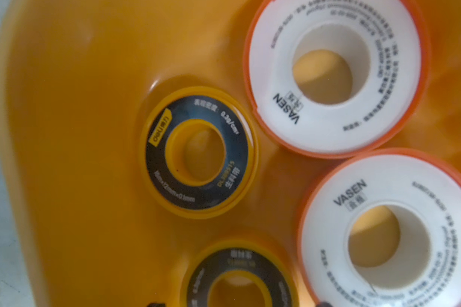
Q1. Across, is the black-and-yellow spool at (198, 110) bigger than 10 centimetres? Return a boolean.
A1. False

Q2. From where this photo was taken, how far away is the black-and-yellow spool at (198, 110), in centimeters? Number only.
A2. 11.0

